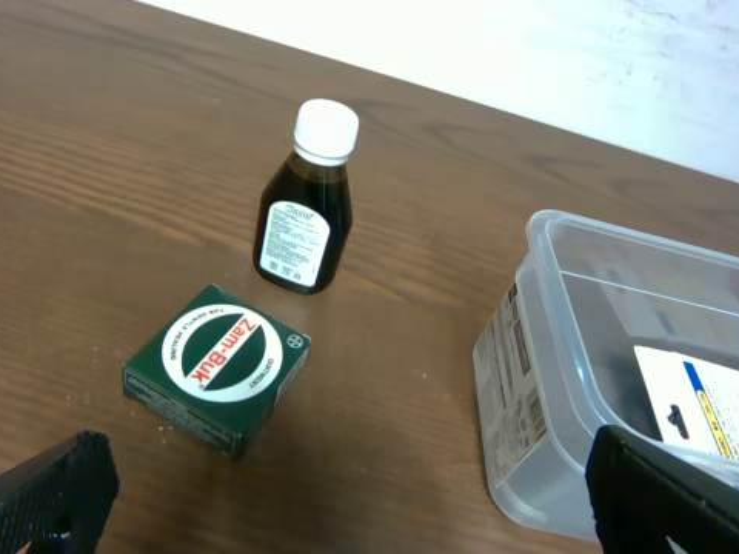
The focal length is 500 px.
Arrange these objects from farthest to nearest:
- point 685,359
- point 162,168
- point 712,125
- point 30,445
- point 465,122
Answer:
1. point 712,125
2. point 465,122
3. point 162,168
4. point 685,359
5. point 30,445

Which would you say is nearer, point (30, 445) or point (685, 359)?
point (30, 445)

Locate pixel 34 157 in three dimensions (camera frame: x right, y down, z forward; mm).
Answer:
(-228, -81, 325)

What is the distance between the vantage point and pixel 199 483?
0.215 meters

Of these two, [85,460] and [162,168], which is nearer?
[85,460]

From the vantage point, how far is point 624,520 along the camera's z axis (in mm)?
73

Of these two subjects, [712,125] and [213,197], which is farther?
[712,125]

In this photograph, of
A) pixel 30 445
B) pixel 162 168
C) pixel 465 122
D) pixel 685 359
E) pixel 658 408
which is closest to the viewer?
pixel 30 445

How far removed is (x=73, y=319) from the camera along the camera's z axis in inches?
9.88

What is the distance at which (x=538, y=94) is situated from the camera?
0.580 meters

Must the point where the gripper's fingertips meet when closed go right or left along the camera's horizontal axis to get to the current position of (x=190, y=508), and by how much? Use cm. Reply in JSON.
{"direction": "left", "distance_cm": 7.0}

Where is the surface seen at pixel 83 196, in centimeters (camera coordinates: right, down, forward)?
(-18.6, -5.3, 31.3)

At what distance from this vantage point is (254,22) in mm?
552

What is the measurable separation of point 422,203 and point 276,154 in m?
0.126

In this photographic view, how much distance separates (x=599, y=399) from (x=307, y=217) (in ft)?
0.526

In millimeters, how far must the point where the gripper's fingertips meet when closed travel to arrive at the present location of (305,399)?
168

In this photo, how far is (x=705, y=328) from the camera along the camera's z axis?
12.10 inches

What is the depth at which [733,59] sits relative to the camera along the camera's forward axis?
538mm

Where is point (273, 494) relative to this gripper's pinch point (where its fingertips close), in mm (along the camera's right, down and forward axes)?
(-37, 64, 126)

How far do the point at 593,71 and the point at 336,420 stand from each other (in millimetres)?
497

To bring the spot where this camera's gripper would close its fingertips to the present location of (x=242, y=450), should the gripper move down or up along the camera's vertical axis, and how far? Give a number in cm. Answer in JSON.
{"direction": "down", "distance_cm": 4.6}

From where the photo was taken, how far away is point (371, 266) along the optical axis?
1.124ft

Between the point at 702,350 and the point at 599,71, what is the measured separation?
361mm

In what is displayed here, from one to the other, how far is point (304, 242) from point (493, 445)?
144 mm

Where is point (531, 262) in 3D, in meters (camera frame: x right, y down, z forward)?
(0.077, -0.007, 0.244)

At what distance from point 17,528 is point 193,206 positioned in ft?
0.951

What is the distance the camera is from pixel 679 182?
1.917 ft
